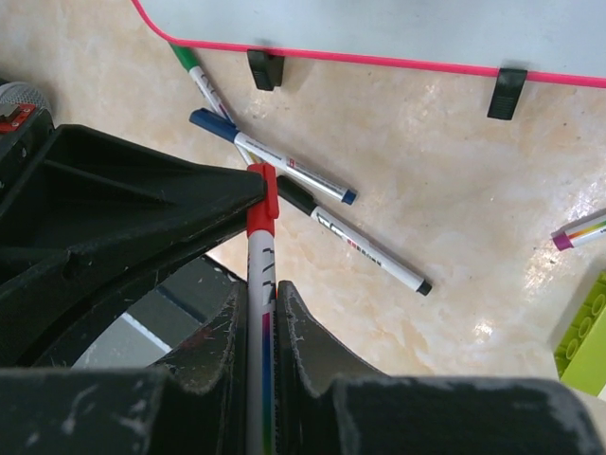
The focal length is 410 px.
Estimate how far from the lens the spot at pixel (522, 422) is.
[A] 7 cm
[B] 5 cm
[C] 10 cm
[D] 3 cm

D

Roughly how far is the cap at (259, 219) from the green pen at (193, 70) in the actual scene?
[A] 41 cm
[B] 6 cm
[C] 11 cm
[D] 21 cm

D

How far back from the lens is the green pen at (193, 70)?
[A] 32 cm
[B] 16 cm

A

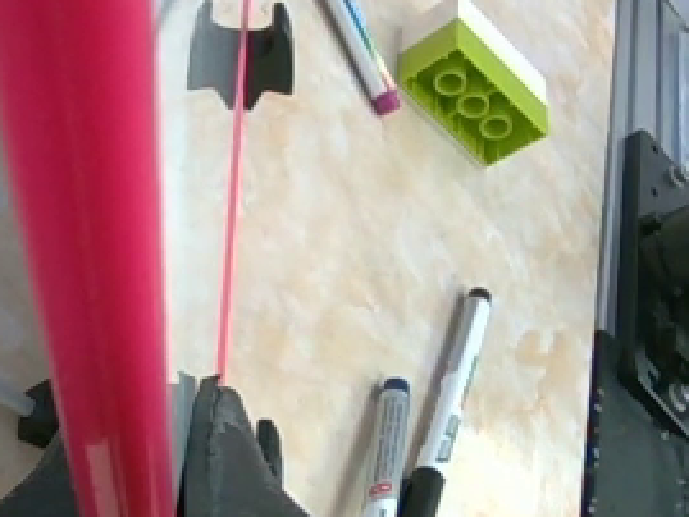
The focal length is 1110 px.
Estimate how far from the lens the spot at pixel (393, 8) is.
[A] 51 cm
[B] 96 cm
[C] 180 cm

A

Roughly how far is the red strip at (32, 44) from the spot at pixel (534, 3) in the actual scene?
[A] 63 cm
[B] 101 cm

A

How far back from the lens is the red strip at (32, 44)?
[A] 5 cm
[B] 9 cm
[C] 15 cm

A

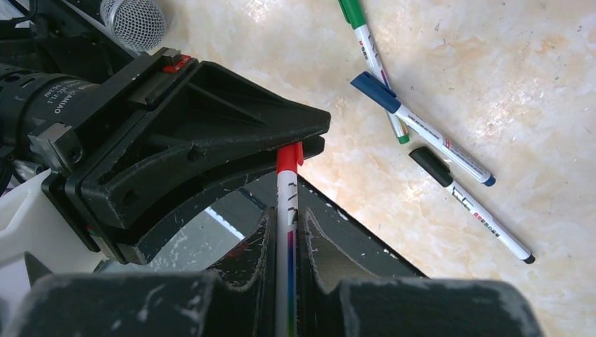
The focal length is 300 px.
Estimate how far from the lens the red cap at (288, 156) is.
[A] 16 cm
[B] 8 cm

A

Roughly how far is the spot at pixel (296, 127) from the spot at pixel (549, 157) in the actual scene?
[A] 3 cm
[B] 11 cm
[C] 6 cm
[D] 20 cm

D

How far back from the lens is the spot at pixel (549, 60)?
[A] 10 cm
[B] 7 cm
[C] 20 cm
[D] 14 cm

C

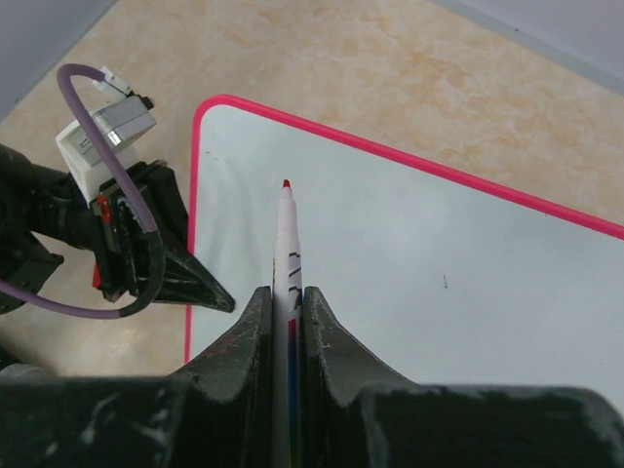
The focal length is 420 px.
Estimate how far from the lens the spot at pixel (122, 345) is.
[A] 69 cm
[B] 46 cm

B

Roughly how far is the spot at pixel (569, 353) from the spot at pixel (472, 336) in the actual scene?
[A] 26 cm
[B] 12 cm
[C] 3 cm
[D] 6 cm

D

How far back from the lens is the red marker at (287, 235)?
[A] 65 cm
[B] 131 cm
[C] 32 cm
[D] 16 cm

D

